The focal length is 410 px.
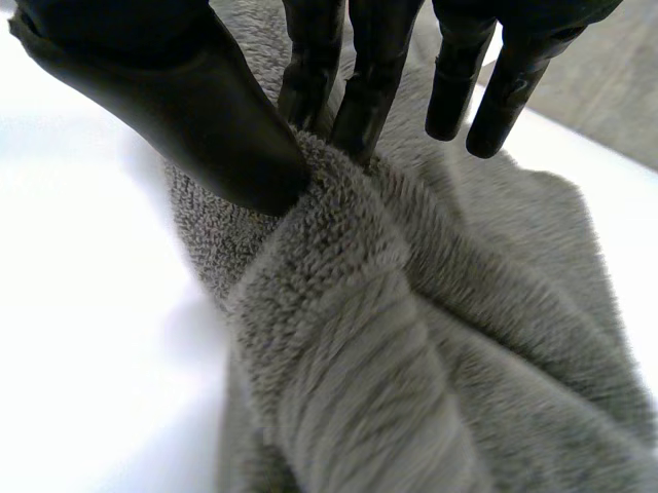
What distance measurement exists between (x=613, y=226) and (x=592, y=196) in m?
0.05

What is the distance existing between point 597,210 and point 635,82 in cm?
26.5

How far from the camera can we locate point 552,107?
1.952ft

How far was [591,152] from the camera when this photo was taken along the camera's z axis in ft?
1.66

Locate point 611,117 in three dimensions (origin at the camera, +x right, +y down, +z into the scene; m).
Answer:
(0.388, -0.171, 0.544)

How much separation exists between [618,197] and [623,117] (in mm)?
196

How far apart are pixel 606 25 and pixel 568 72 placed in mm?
66

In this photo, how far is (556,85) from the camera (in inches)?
23.07

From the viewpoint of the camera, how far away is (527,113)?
1.918 ft

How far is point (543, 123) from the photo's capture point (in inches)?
22.03

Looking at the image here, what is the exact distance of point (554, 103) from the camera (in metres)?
0.59

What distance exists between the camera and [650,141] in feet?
1.70

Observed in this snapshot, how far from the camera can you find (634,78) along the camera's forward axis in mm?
517

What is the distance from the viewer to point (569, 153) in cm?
48.8

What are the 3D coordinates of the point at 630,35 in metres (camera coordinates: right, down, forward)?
(0.389, -0.265, 0.512)

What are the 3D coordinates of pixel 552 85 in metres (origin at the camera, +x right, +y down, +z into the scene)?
(0.334, -0.231, 0.589)
